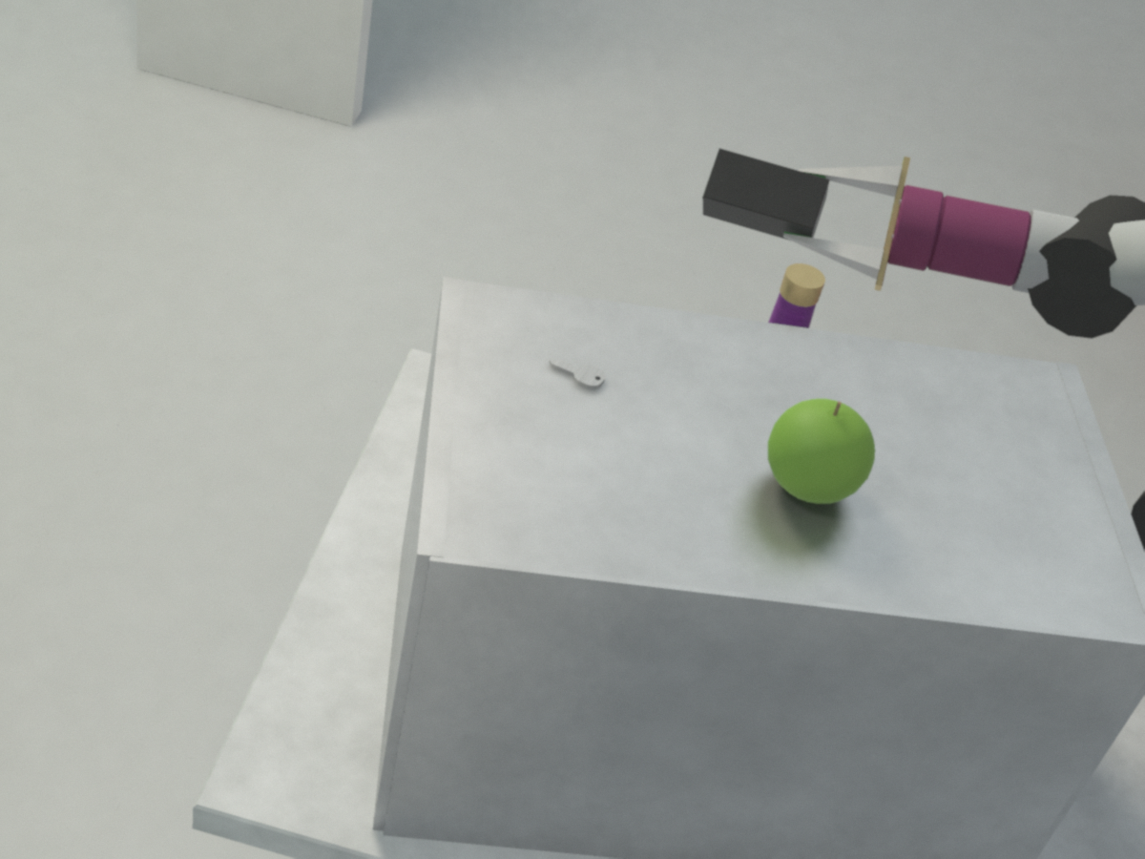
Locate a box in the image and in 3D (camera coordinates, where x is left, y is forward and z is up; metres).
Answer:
(763,196), at (-0.173, 1.457, 0.211)

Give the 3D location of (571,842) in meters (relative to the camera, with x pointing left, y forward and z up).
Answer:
(0.001, 1.129, -0.289)

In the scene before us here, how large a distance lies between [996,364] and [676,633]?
35.8cm

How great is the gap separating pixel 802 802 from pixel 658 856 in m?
0.12

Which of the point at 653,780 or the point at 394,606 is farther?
the point at 394,606

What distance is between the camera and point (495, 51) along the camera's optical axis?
358.1 cm

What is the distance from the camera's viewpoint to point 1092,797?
125.9cm

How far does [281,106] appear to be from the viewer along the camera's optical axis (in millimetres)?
3254

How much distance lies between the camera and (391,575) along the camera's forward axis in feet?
4.27

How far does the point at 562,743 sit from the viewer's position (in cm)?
105.2

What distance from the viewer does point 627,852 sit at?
1.14 m

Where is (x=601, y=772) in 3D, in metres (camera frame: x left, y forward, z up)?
(-0.019, 1.074, -0.229)

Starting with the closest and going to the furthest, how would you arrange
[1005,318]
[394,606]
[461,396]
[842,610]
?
[842,610] < [461,396] < [394,606] < [1005,318]

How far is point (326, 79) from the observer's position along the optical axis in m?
3.19

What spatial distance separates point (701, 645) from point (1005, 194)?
2745mm

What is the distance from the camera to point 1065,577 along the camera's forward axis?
1019mm

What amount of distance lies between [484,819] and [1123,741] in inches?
21.48

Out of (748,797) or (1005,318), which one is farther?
(1005,318)
